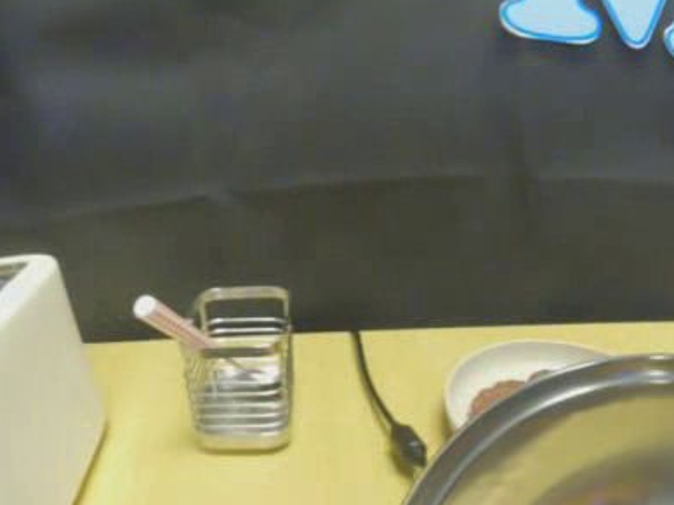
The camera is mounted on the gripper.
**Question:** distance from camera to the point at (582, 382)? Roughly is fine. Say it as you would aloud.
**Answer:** twenty centimetres

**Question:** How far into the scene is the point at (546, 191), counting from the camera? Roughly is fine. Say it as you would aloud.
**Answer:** sixty-two centimetres

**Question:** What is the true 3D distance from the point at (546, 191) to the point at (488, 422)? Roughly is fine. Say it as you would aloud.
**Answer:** fifty centimetres

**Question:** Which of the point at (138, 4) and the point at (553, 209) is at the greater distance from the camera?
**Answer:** the point at (553, 209)

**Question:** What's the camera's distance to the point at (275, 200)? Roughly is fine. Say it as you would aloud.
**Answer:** sixty centimetres

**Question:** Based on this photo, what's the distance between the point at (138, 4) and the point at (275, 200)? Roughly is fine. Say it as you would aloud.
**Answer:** twenty-nine centimetres

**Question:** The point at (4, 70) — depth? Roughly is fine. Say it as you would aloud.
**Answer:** fifty centimetres

